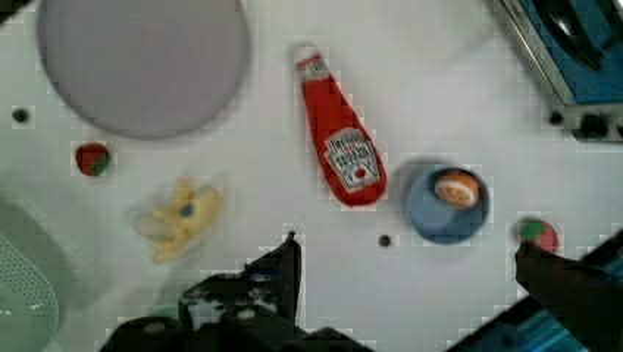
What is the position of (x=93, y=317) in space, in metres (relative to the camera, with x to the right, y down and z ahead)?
(-0.264, 0.171, 0.531)

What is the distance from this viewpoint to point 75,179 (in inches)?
20.87

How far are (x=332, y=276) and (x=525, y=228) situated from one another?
236 millimetres

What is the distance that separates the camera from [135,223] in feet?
1.74

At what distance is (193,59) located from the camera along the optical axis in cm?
49.5

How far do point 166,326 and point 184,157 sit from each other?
0.46 m

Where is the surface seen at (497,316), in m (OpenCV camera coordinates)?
(0.212, 0.173, 0.542)

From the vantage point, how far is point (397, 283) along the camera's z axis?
0.55m

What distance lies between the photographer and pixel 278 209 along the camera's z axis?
53.1 cm

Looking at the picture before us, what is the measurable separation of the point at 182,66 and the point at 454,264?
1.276 ft

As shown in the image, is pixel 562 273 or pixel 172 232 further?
pixel 172 232

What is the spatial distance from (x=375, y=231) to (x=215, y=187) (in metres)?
0.20

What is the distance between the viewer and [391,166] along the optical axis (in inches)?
21.32

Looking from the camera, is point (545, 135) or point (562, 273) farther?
point (545, 135)

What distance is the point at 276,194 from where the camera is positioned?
53.2cm

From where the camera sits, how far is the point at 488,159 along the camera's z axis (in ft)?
1.78

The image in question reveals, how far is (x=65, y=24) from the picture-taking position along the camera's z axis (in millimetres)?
478

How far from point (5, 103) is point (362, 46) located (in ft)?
1.37

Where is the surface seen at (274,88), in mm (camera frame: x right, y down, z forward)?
(-53, -97, 531)

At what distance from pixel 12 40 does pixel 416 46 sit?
1.523 feet
